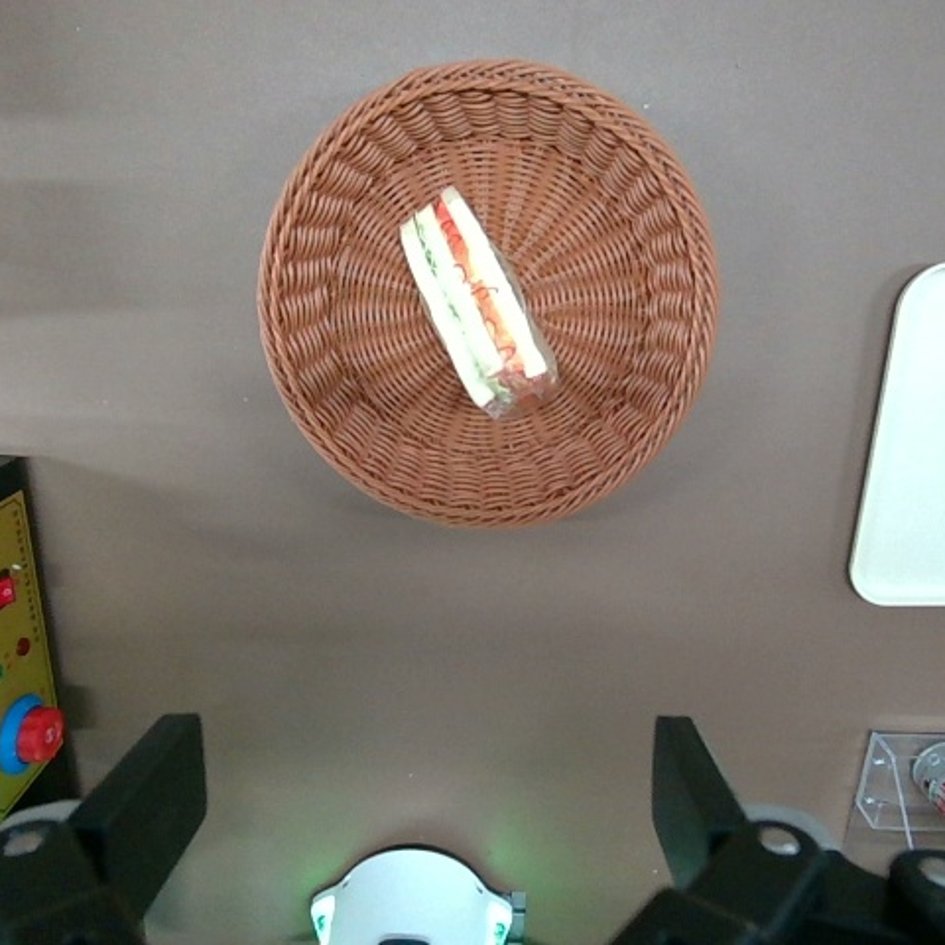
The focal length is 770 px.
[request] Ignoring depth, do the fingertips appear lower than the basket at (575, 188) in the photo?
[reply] Yes
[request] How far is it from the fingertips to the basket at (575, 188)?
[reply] About 42.1 cm
